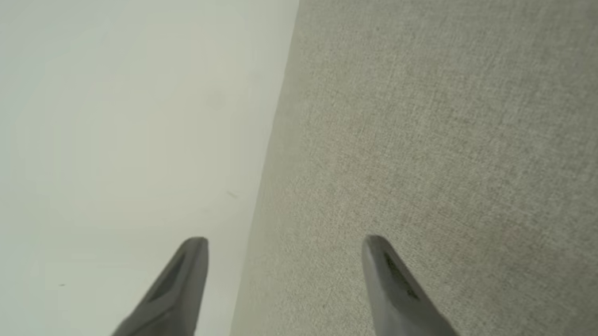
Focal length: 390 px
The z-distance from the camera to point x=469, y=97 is 146 mm.
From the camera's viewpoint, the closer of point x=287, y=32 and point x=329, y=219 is point x=329, y=219.
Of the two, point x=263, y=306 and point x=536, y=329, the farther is point x=263, y=306.
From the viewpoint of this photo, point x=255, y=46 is 528 mm away.
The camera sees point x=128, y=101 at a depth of 511 mm.
